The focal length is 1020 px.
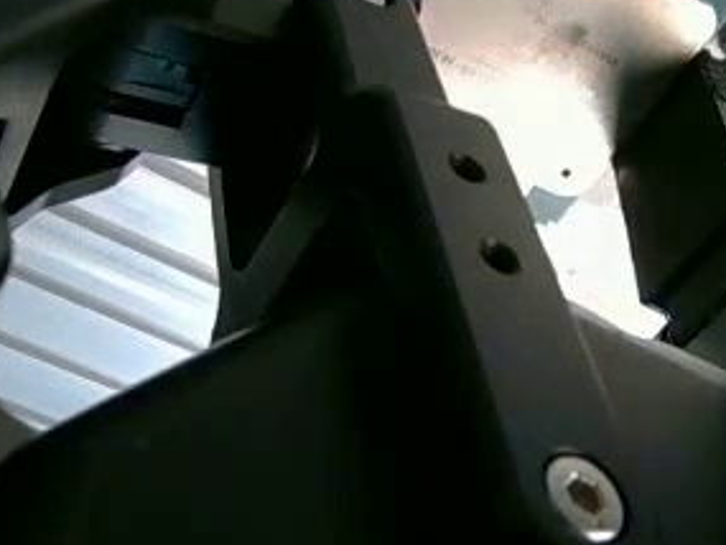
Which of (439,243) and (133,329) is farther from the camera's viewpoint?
(133,329)

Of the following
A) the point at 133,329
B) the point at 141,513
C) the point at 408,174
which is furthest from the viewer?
the point at 133,329

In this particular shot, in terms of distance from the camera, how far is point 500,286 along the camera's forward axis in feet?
0.260

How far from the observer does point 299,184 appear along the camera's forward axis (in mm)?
103

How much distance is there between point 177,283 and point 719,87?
1.034 feet

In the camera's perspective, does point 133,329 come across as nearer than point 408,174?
No

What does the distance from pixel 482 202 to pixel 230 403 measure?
0.028 metres

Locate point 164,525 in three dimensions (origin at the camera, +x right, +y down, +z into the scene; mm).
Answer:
(-12, 15, 63)

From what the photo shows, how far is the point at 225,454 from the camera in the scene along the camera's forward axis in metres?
0.069

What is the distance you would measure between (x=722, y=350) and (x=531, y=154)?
5.2cm

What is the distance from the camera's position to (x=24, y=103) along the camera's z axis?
0.091 m

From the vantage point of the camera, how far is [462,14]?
5.65 inches

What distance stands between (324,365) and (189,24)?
43mm

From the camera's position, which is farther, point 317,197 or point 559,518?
point 317,197

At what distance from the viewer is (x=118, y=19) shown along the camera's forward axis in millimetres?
97

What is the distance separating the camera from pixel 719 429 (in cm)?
9.1

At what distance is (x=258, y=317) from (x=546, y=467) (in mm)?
44

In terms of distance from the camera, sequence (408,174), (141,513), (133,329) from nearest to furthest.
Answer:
(141,513) < (408,174) < (133,329)

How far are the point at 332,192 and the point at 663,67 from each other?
7.3 centimetres

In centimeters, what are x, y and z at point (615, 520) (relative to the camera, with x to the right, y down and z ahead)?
(1.7, 1.7, 6.8)

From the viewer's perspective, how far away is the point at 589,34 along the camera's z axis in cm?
14.5

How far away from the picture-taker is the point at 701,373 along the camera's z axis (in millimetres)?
97

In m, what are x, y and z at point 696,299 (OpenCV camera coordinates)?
(0.045, 0.004, 0.132)
